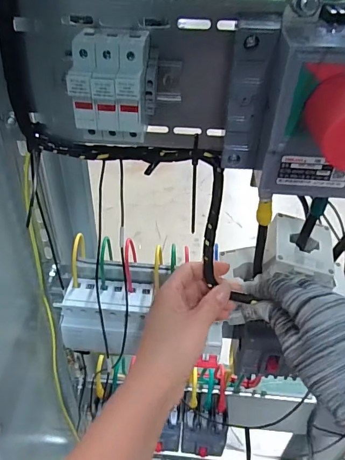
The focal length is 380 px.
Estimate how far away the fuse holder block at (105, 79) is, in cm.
30.4
